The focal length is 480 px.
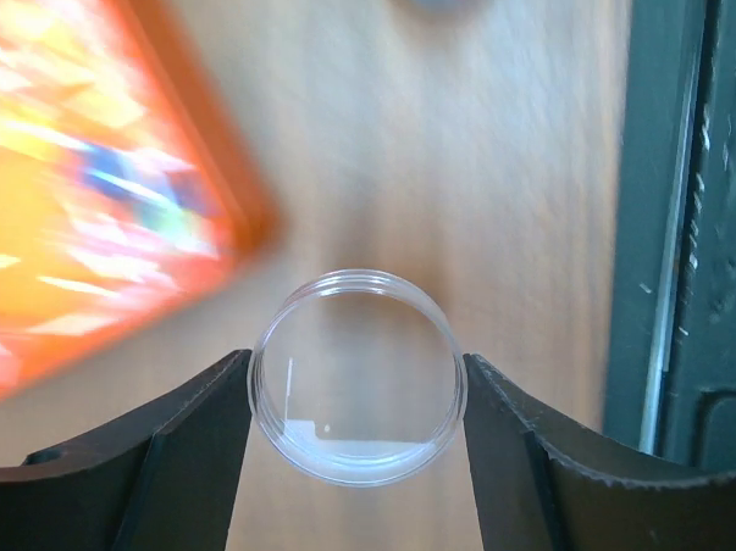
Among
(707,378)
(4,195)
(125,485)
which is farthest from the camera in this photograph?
(4,195)

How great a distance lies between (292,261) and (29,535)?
175mm

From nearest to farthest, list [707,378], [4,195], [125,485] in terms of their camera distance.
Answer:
[125,485] → [707,378] → [4,195]

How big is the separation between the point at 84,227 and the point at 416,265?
0.157 m

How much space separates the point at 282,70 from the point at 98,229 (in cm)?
11.4

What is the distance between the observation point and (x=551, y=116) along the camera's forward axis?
0.660 ft

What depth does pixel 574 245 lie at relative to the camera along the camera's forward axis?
208 millimetres

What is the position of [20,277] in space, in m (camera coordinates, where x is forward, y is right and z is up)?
(0.238, -0.171, -0.001)

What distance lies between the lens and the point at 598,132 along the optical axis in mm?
200

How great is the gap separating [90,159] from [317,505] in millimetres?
201

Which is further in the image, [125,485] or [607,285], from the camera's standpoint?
[607,285]

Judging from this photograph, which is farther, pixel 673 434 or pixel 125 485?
pixel 673 434

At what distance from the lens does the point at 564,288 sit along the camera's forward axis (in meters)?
0.212

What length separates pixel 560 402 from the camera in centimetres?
22.0

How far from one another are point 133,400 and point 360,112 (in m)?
0.183

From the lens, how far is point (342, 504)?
24.2 cm

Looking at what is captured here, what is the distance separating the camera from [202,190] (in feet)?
0.715

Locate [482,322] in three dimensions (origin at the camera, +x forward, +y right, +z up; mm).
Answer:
(218, 53, -22)

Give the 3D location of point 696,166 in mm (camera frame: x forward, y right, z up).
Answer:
(196, 140, 47)

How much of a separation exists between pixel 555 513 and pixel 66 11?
26.0cm

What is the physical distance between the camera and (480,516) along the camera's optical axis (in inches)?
4.64

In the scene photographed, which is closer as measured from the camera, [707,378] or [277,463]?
[707,378]

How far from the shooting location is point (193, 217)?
21.9 centimetres
